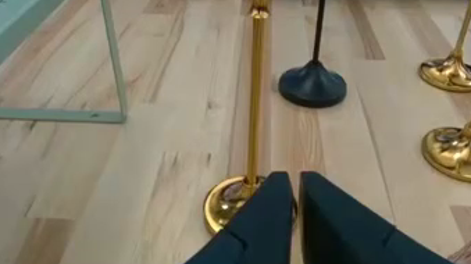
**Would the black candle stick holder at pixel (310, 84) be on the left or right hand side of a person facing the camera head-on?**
Left.

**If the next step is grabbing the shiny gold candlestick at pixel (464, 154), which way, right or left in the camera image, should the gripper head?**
Right.

